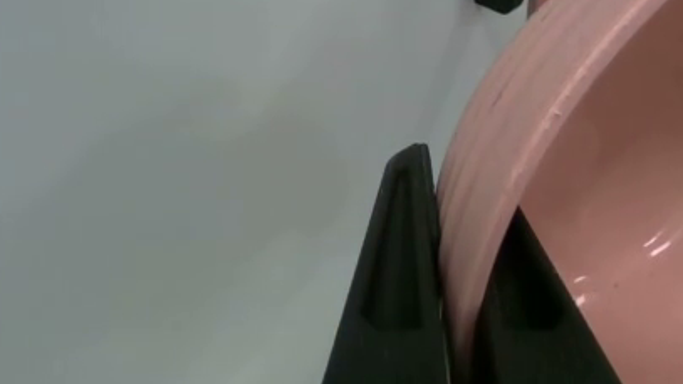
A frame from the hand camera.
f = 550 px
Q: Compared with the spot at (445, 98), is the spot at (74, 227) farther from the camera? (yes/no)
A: no
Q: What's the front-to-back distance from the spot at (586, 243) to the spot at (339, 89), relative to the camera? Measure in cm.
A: 5.9 cm behind.
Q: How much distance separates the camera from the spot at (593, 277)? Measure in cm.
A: 15.6 cm, roughly.
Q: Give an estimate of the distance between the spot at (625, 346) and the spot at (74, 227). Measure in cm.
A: Best guess: 17.1 cm.
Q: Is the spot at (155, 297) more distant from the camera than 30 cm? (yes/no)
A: no
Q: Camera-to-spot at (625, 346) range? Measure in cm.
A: Maybe 15.6 cm.
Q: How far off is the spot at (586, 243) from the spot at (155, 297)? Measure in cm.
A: roughly 15.4 cm
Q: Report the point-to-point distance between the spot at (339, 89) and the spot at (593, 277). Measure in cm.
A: Around 11.3 cm.
